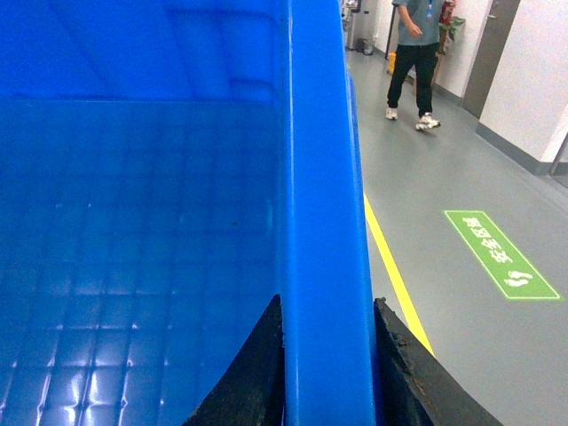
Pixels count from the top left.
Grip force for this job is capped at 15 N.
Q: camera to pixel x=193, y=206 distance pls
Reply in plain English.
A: About 24.6 cm from the camera.
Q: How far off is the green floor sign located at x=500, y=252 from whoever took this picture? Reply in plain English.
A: 190.6 cm.
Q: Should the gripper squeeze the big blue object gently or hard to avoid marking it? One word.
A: Gently
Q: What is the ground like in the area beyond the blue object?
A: It's a smooth grey indoor floor.
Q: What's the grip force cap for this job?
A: The grip force cap is 15 N.
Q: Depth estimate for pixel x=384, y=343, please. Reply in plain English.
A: Roughly 7.6 cm.
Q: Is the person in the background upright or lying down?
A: The person is upright.
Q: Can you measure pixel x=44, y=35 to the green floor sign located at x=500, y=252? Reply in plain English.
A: I get 213.6 cm.
